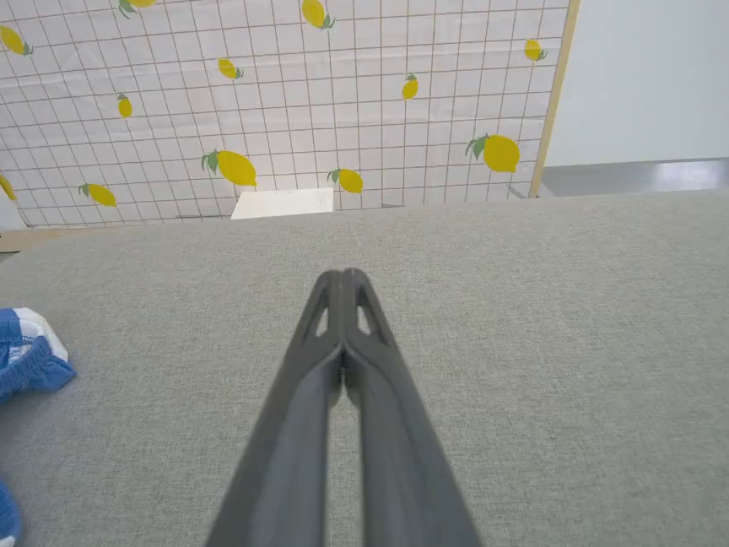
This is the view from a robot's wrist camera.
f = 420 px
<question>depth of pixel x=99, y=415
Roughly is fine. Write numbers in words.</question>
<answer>two hundred forty-seven millimetres</answer>
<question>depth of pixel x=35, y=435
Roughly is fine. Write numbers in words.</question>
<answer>two hundred thirty-eight millimetres</answer>
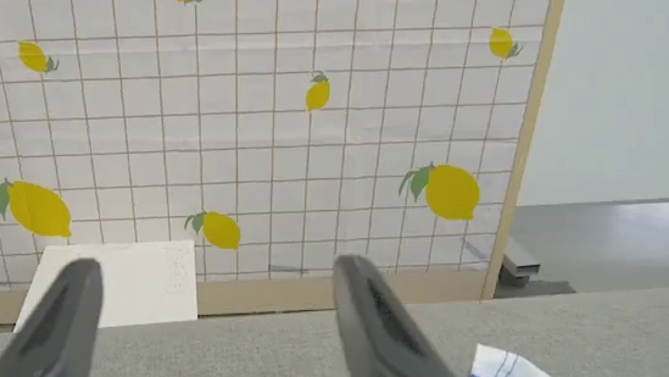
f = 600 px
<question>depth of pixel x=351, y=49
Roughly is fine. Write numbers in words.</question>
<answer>seven hundred eighty-eight millimetres</answer>
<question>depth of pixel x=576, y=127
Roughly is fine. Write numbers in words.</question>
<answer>one thousand one hundred thirty-three millimetres</answer>
